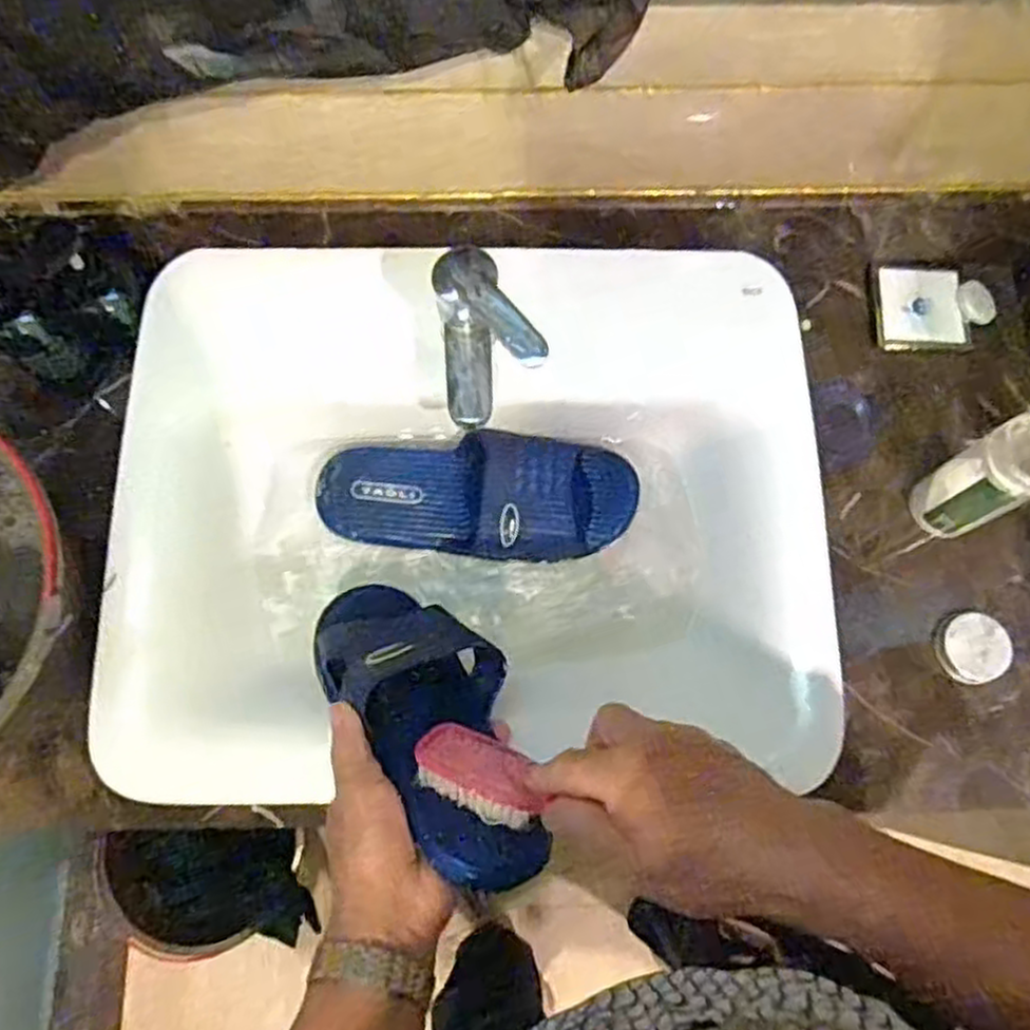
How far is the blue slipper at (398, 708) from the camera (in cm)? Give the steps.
Edges: (357, 588), (535, 877)
Physical span across the line of sight: about 23.2 cm
Span in the image = sqrt((535 - 357)^2 + (877 - 588)^2) = 339 px
Focal length: about 810 px
Distance from the camera = focal length * physical span / span in the image = 810 * 23.2 / 339 = 55.4 cm
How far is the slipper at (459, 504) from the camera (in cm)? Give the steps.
Edges: (320, 473), (636, 514)
Physical span across the line of sight: about 27.3 cm
Span in the image = sqrt((636 - 320)^2 + (514 - 473)^2) = 319 px
Distance from the camera = focal length * physical span / span in the image = 810 * 27.3 / 319 = 69.3 cm
